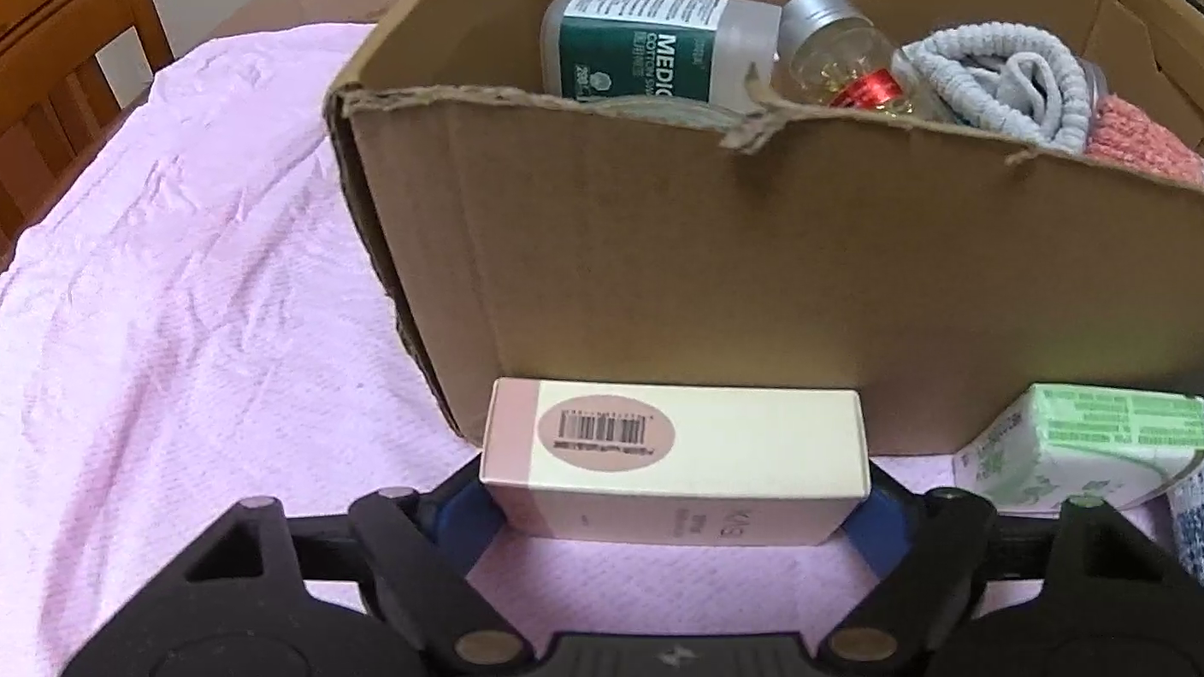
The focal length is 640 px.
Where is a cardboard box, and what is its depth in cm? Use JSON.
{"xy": [812, 264], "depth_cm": 10.1}
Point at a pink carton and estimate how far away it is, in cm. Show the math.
Location: (675, 461)
Endpoints: (483, 457), (869, 472)
Size in the image = sqrt((869 - 483)^2 + (472 - 457)^2) = 386 px
Physical size: about 7.7 cm
Depth = focal length * physical size / size in the image = 640 * 7.7 / 386 = 12.8 cm
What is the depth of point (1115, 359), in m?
0.122
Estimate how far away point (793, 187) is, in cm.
8.8
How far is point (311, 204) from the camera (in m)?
0.216
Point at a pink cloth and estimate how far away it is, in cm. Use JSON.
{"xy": [197, 332], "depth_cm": 17.0}
